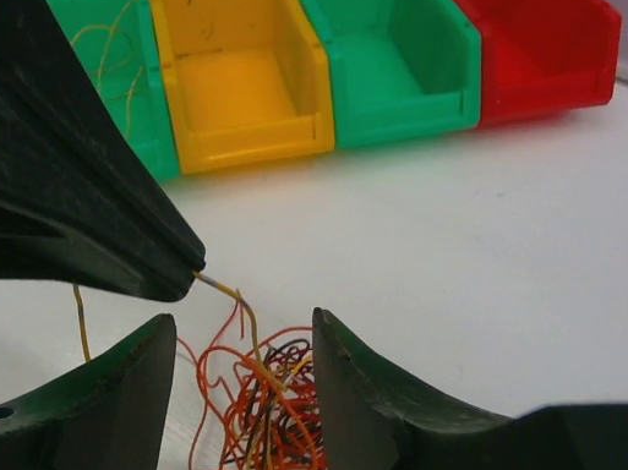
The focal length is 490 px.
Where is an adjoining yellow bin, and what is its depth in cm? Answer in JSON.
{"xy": [241, 54], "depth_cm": 47.1}
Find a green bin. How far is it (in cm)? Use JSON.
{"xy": [402, 48], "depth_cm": 46.2}
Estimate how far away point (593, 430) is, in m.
0.033
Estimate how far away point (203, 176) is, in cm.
39.4
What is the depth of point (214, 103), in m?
0.435
